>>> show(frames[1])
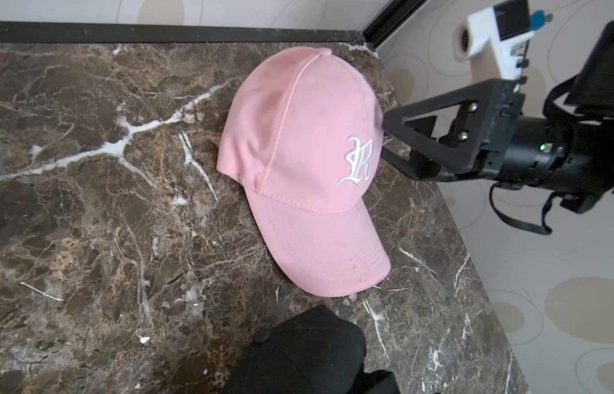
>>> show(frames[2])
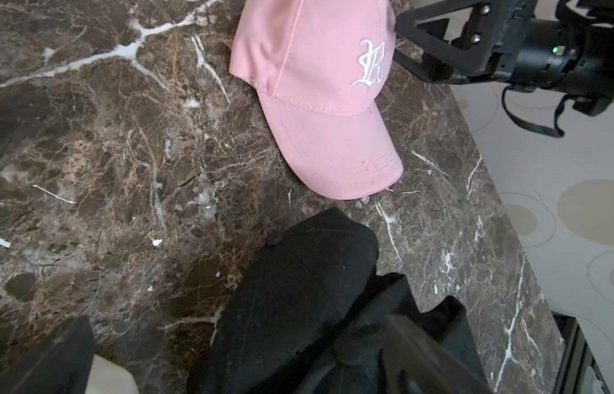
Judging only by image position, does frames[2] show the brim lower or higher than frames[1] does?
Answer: Higher
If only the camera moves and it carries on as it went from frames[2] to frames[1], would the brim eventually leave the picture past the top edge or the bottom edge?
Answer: The bottom edge
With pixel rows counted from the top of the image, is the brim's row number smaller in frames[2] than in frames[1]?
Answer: Yes
